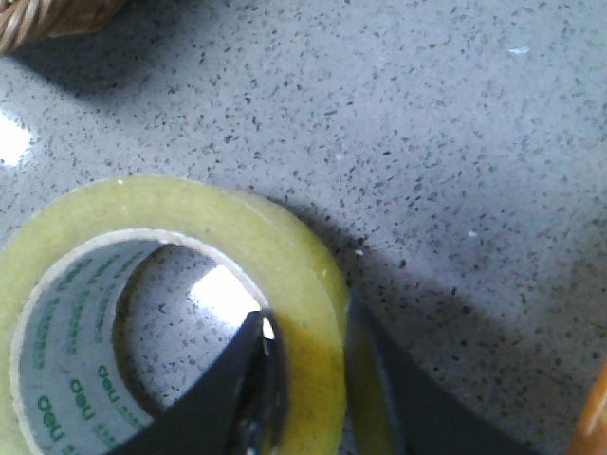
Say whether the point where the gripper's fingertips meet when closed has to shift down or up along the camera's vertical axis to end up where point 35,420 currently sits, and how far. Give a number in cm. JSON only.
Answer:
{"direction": "down", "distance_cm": 2.2}

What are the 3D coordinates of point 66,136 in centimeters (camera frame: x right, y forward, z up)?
(-10.1, 20.4, 3.5)

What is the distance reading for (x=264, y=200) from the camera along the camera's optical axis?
0.558 feet

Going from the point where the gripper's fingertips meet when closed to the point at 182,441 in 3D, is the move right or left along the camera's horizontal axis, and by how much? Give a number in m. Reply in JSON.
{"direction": "left", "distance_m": 0.019}

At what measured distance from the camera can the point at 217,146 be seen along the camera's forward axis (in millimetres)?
194

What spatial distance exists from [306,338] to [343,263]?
0.242 ft

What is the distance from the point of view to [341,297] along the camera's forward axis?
5.10 inches

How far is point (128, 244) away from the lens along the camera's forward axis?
0.406 feet

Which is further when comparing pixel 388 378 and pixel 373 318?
pixel 373 318

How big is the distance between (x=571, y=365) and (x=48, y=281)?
168 mm

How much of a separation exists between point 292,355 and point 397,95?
119mm

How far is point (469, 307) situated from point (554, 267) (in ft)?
0.11

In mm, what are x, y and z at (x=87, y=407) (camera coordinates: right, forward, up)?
(-66, 146, -59)

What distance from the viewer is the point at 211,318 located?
185 mm

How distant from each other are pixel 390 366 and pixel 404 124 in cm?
12.0

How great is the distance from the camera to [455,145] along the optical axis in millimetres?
179

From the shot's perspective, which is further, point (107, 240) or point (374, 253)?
point (374, 253)

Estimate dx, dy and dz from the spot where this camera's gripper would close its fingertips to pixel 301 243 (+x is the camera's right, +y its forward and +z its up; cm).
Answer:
(-0.3, 0.8, 2.5)

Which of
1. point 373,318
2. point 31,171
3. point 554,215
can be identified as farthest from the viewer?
point 31,171

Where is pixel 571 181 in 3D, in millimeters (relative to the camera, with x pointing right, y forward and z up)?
(99, 171, 13)

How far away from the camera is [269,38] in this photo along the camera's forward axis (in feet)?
0.65

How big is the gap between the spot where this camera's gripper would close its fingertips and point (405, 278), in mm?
70

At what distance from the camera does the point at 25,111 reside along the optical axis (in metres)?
0.21

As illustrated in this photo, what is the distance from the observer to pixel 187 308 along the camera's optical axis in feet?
0.61

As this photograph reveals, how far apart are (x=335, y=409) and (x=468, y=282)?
0.282 ft

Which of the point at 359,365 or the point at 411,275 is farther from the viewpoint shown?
the point at 411,275

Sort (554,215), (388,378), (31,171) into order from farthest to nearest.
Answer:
(31,171) → (554,215) → (388,378)
